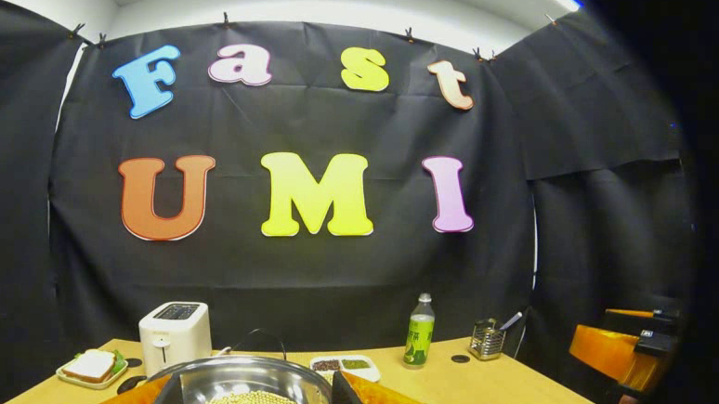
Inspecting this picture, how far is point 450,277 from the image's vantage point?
3.102 feet

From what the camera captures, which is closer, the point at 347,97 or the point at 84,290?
the point at 84,290

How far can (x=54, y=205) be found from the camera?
569 millimetres

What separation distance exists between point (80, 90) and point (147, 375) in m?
1.18

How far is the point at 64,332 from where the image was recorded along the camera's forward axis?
477 mm

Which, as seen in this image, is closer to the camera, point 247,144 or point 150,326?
point 150,326

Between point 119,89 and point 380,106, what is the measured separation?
37.97 inches

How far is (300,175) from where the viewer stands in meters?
0.91

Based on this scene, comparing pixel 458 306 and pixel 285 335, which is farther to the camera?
pixel 458 306

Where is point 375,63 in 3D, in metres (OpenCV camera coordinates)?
(0.111, -0.628, 1.083)

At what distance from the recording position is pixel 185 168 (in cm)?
80.2

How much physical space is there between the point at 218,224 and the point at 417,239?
2.026 feet

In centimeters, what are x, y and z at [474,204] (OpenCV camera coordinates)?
(41.8, -0.5, 101.9)

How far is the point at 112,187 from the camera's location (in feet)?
2.27

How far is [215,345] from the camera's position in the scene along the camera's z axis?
70.4 centimetres

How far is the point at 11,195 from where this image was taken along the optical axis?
0.40 meters

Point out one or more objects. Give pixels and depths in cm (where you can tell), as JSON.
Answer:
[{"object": "utensil holder", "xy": [489, 339], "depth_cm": 64.4}, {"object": "sandwich plate", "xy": [92, 367], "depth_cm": 31.2}, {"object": "green bottle", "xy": [417, 344], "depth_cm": 60.9}, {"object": "divided dish", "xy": [346, 366]}, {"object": "steel pot", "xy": [248, 399], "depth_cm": 34.7}, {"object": "white toaster", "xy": [175, 334], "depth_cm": 41.9}]

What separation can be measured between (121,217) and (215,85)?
611 mm
